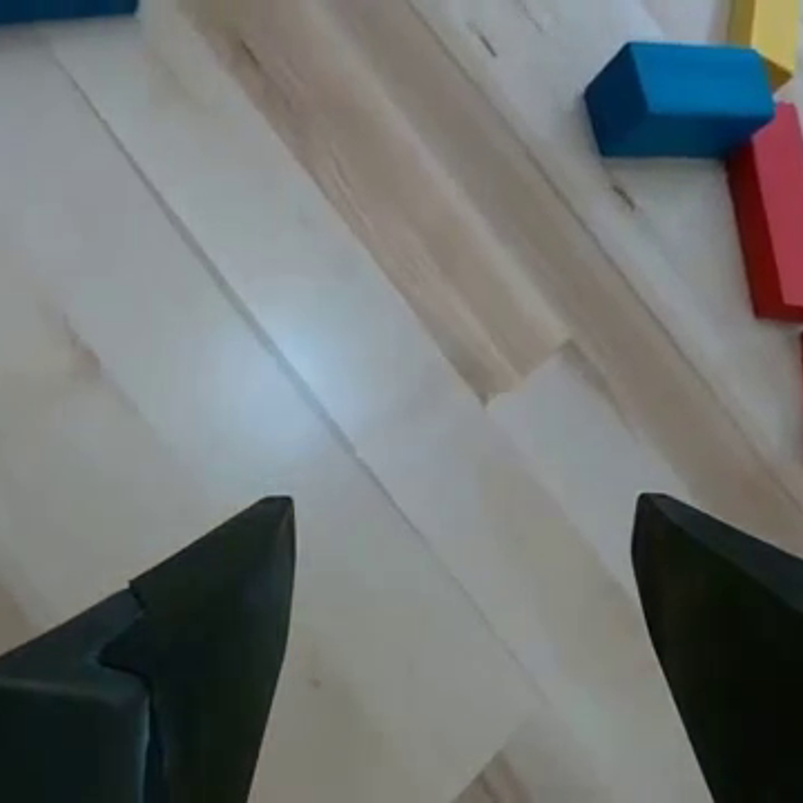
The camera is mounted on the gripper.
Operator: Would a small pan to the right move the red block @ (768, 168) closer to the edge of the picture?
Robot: No.
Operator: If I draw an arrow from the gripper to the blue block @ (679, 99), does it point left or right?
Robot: Right.
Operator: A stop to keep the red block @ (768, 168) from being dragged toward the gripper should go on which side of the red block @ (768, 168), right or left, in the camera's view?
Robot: Left.
